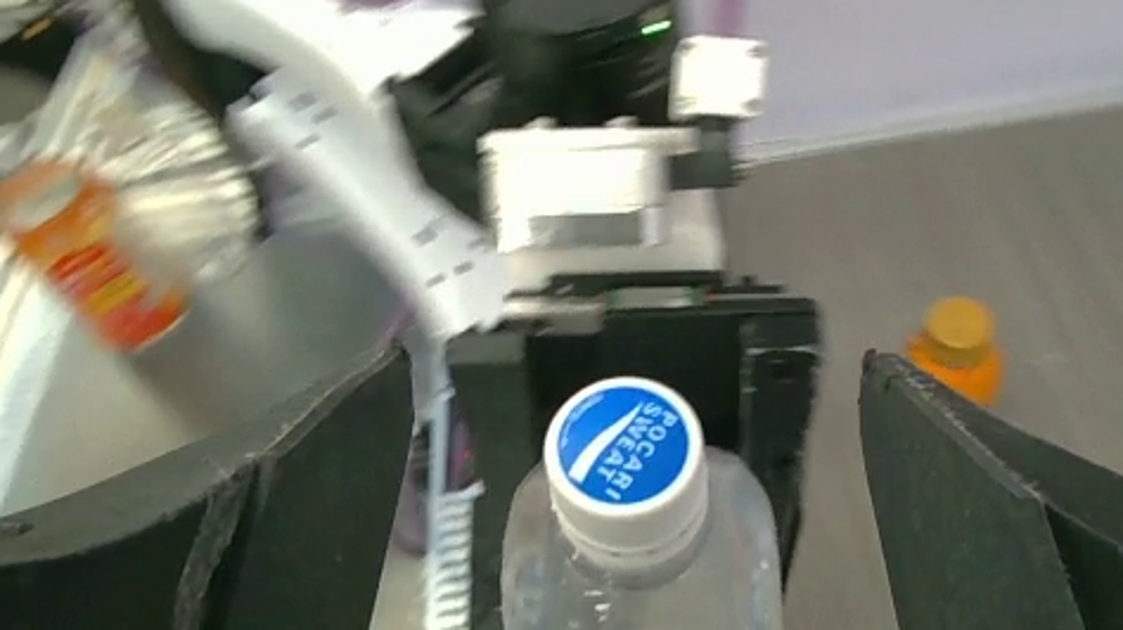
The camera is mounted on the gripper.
Leave the rightmost of the two items and take the other. Which one gets taken, the orange bottle near (953,349) or the white cap near (626,467)? -> The white cap
With x counting up from the image's left edge, would assigning the white cap near (626,467)'s x to the orange bottle near (953,349) by mistake give an x that is too small or too large? -> Too small
Suppose a radar at the camera lens pinged once. Would the echo off the orange bottle near (953,349) arrive before the echo off the white cap near (626,467)? -> No
